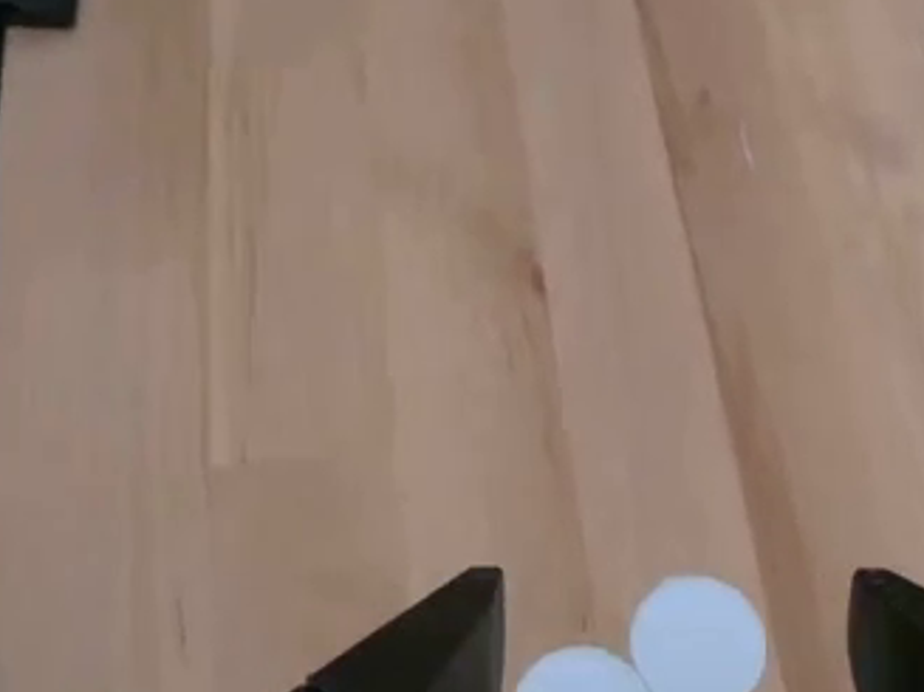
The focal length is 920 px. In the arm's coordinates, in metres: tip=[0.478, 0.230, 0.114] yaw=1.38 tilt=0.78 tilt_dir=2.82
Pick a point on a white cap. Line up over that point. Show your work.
White cap: at (699, 628)
Where the gripper would land: (612, 686)
Gap right in the picture ~ 0.017 m
Gap up in the picture ~ 0.011 m
Picture right, in the arm's axes = (cos(yaw), sin(yaw)) = (cos(1.38), sin(1.38)) = (0.190, 0.982)
Picture up, in the arm's axes = (-sin(yaw), cos(yaw)) = (-0.982, 0.190)
Move = gap right * picture right + gap up * picture up = 0.017 * (0.190, 0.982) + 0.011 * (-0.982, 0.190) = (-0.008, 0.019) m
Goal = tip + move = (0.478, 0.230) + (-0.008, 0.019) = (0.470, 0.249) m
Length of the move = sqrt((-0.008)**2 + 0.019**2) = 0.021 m
Lined up already (within 0.02 m)? 0.021 >= 0.02, so no
